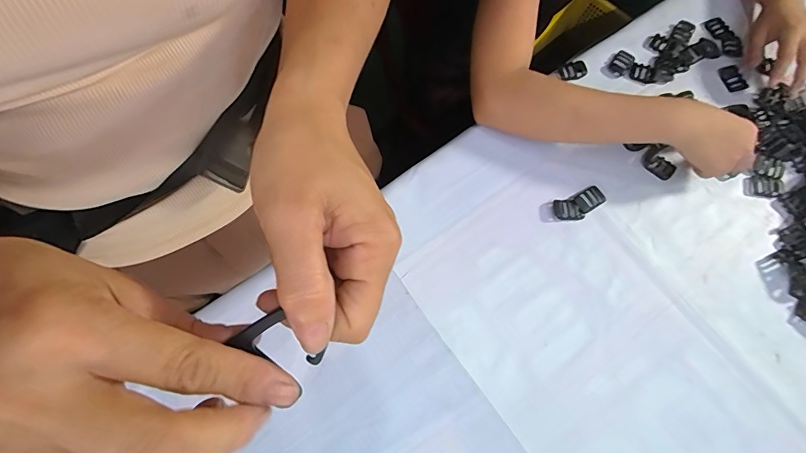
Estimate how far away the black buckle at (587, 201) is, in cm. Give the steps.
Edge pixels: (578, 209), (602, 193)
Actual size ≈ 3.5 cm
Size in pixels = √((602 − 578)² + (209 − 193)²) = 29 px
Focal length ≈ 420 px
Distance from the camera = focal length × actual size ÷ size in pixels = 420 × 3.5 ÷ 29 = 50.7 cm
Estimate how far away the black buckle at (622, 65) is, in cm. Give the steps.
Edge pixels: (628, 52), (613, 75)
Actual size ≈ 3.7 cm
Size in pixels = √((628 − 613)² + (75 − 52)²) = 27 px
Distance from the camera = focal length × actual size ÷ size in pixels = 420 × 3.7 ÷ 27 = 57.6 cm
